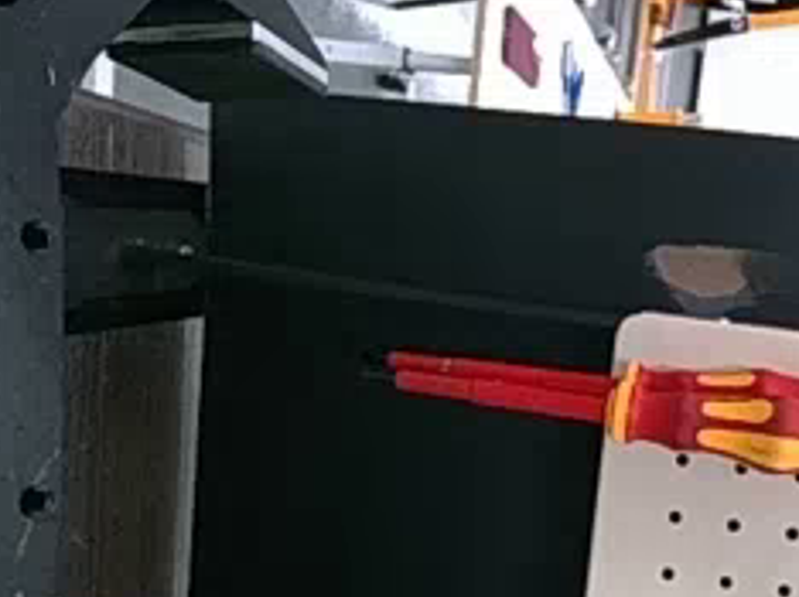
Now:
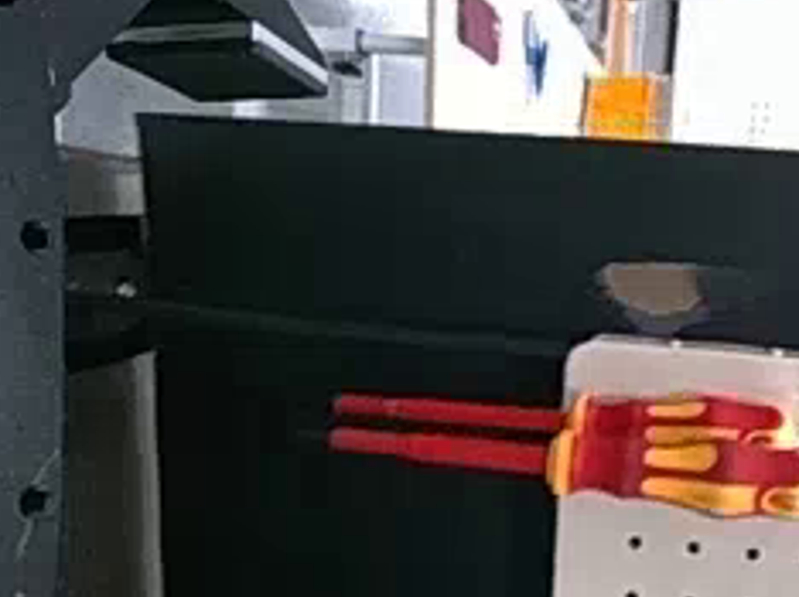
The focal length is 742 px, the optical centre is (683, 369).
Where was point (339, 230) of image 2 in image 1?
[397, 203]
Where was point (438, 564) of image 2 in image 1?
[470, 540]
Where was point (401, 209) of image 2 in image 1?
[459, 185]
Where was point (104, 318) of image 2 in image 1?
[164, 276]
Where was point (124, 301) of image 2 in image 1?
[185, 260]
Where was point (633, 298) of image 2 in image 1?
[681, 280]
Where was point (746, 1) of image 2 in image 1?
[768, 56]
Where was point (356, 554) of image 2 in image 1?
[389, 526]
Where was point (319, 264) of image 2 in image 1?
[375, 235]
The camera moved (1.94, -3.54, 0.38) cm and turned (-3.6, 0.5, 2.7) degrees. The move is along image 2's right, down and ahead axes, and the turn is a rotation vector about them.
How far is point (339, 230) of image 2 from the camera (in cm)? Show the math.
In image 1: (397, 203)
Lens distortion: small
Without the rotation = (397, 203) rotated by (3.6, -0.5, -2.7) degrees = (376, 167)
Parallax in y = 167 − 230 = -63 px
Pixels from centre = 167 − 369 = -202 px
Depth = (focal length × move down − pixels from centre × move ahead) / parallax = (742 × (-3.54) − (-202) × 0.38) / (-63) = (-2626.68 − (-76.76)) / (-63) = -2549.92 / (-63) = 40.5 cm
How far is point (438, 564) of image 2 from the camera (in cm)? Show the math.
In image 1: (470, 540)
Lens distortion: small
Without the rotation = (470, 540) rotated by (3.6, -0.5, -2.7) degrees = (473, 502)
Parallax in y = 502 − 564 = -62 px
Pixels from centre = 502 − 369 = 133 px
Depth = (focal length × move down − pixels from centre × move ahead) / parallax = (742 × (-3.54) − 133 × 0.38) / (-62) = (-2626.68 − 50.54) / (-62) = -2677.22 / (-62) = 43.2 cm
